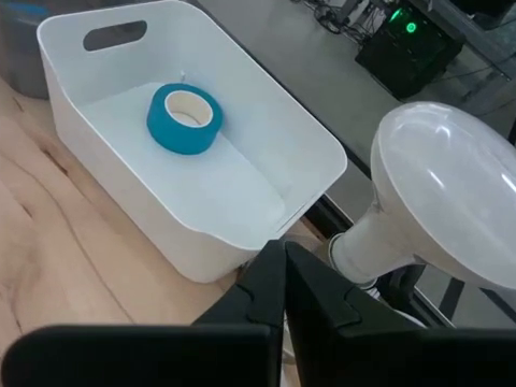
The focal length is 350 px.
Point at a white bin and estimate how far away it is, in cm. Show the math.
Position in the image: (213, 202)
Endpoints: (102, 185), (244, 52)
Size in pixels = √((244 - 102)² + (185 - 52)²) = 195 px
Real size ≈ 15.1 cm
Depth = focal length · real size / size in pixels = 350 · 15.1 / 195 = 27.1 cm
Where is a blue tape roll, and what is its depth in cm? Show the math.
Position in the image: (184, 116)
Endpoints: (149, 107), (219, 130)
Size in pixels = √((219 - 149)² + (130 - 107)²) = 74 px
Real size ≈ 6.0 cm
Depth = focal length · real size / size in pixels = 350 · 6.0 / 74 = 28.4 cm
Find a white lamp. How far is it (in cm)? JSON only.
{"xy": [463, 216], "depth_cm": 12.9}
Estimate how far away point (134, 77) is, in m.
0.310
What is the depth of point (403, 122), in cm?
15.4
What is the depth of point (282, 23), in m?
2.393
